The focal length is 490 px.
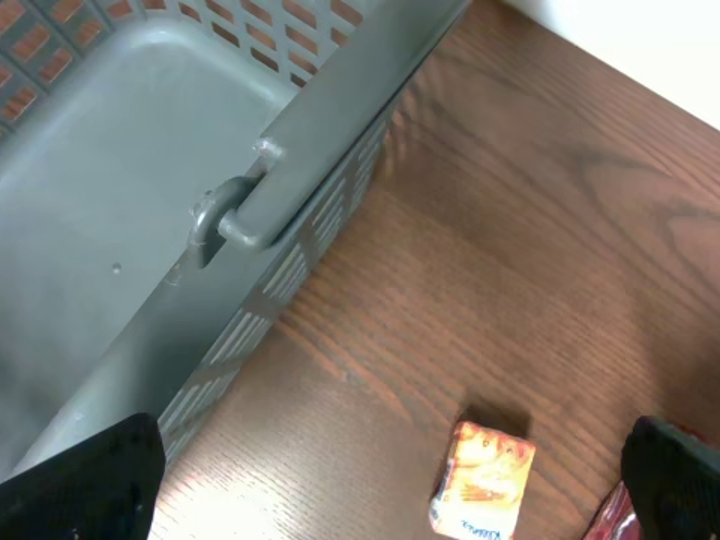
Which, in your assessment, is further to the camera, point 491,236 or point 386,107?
point 491,236

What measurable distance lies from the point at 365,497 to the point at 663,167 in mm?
362

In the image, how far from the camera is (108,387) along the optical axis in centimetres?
15.5

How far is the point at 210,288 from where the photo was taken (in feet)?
0.54

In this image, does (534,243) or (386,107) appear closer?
(386,107)

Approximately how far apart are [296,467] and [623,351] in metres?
0.26

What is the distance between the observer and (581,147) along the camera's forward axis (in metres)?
0.40

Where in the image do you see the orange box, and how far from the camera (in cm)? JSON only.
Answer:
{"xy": [483, 479], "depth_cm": 32.0}

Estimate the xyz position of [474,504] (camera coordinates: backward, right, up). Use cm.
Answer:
(-31.7, 7.6, -15.6)

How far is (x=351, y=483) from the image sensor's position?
0.35 meters

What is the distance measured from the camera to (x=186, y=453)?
1.165 feet

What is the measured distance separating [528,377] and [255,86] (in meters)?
0.32

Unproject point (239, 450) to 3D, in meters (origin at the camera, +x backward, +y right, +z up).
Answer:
(-0.355, -0.086, -0.130)

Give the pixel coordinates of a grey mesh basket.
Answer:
(132,197)

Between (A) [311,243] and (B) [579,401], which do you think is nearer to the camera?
(A) [311,243]

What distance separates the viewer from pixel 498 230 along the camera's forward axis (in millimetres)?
387

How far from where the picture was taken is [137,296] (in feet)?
1.21

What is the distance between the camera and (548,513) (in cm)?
34.6

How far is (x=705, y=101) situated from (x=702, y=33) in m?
0.07
